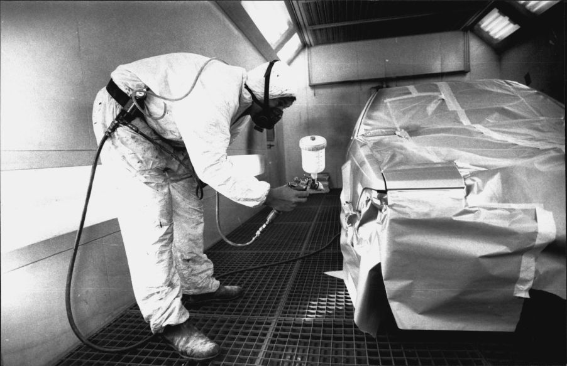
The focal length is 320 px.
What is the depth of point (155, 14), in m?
1.77
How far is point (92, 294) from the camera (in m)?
1.62
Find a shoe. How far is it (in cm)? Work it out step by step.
Pixel: (190, 342)
Opposite edges: (163, 329), (217, 355)
Size in pixels = √((217 - 163)² + (355 - 329)²) = 60 px
True size ≈ 27.0 cm
Depth = focal length · true size / size in pixels = 320 · 27.0 / 60 = 144.0 cm
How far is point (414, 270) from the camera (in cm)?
118.7
